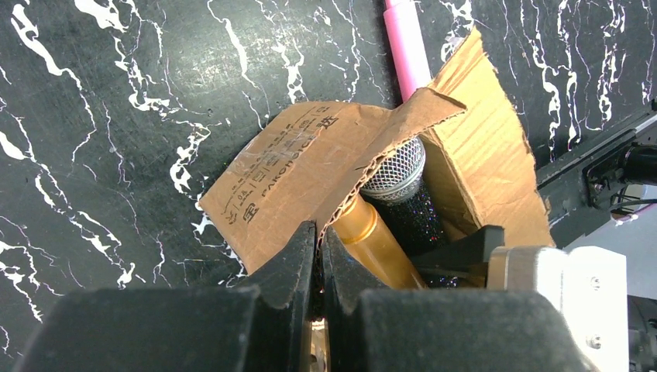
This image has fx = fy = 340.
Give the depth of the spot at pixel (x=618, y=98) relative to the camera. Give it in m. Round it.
0.51 meters
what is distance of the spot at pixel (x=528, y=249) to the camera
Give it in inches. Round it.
5 inches
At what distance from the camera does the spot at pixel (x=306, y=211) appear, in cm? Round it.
16 centimeters
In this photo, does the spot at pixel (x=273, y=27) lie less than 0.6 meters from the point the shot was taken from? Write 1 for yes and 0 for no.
1
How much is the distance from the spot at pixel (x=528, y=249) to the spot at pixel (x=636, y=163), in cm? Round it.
56 centimeters
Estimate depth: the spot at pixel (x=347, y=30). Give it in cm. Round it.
34 centimeters
